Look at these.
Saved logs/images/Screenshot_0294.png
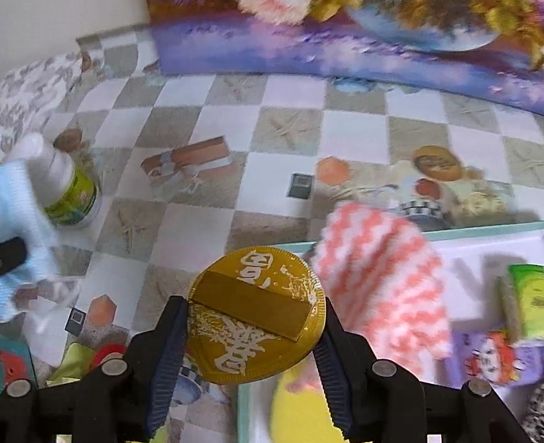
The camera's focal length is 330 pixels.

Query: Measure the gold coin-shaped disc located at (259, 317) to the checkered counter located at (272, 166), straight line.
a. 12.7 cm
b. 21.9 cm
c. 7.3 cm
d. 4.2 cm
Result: b.
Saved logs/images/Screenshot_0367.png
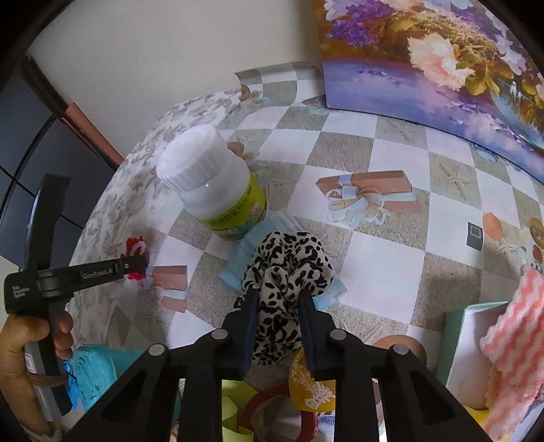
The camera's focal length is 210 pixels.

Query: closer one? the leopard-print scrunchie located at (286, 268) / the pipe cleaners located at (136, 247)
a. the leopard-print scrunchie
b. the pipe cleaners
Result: a.
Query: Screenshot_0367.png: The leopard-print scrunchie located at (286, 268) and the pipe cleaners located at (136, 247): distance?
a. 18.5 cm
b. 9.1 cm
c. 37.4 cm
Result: a.
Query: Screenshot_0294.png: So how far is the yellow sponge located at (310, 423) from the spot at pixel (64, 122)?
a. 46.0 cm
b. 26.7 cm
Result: a.
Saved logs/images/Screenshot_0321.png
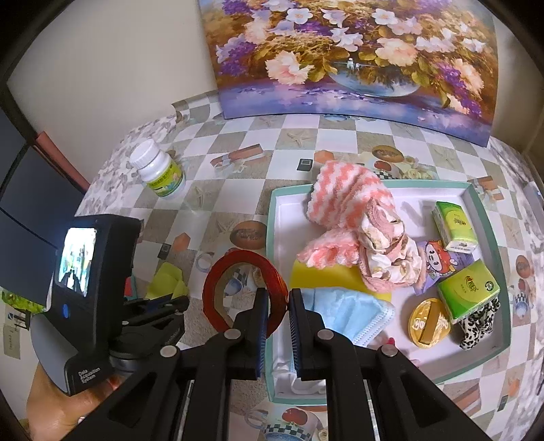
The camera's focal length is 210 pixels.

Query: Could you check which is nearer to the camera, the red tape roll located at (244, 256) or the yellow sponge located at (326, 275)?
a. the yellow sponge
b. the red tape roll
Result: b.
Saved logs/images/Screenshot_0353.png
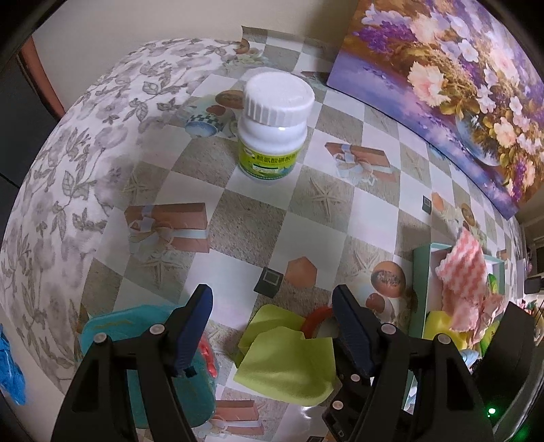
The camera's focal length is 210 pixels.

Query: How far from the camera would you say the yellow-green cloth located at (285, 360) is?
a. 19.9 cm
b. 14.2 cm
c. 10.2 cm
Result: b.
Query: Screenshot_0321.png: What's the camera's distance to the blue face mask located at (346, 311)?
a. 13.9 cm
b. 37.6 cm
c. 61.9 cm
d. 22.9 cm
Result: a.
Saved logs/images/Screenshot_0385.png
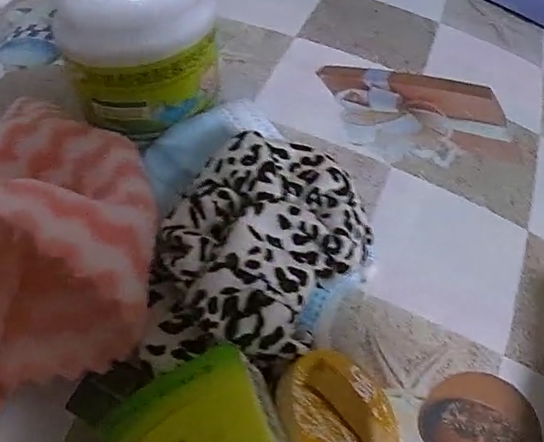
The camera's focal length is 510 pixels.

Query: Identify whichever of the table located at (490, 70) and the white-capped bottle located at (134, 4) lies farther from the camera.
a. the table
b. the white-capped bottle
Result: a.
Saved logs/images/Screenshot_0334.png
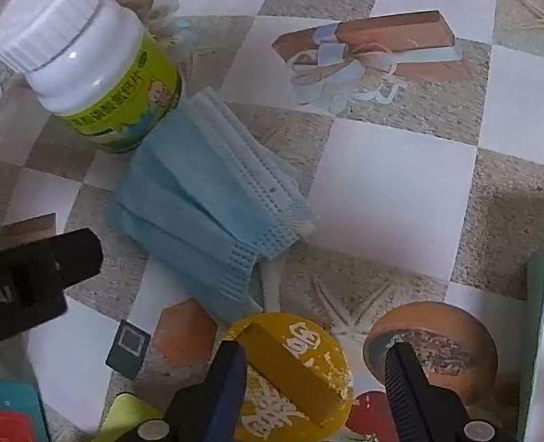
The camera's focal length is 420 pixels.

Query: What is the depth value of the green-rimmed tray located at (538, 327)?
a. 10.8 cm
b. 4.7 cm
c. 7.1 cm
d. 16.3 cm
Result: a.
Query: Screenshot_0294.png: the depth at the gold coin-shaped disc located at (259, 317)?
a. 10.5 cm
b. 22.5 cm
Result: a.
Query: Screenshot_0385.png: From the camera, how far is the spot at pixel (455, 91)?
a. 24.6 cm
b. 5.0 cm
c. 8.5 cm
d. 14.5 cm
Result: a.
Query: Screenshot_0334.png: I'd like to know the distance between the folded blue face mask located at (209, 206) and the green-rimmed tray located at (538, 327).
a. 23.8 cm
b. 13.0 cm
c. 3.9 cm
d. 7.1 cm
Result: b.
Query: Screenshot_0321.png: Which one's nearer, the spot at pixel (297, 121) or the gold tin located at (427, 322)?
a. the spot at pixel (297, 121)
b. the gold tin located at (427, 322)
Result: b.
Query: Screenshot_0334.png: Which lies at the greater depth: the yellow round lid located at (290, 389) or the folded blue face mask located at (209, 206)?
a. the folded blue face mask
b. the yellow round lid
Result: a.
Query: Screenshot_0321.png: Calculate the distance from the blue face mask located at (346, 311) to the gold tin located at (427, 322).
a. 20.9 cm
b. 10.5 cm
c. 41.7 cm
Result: b.
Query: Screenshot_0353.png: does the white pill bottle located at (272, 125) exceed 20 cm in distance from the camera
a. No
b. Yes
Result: a.
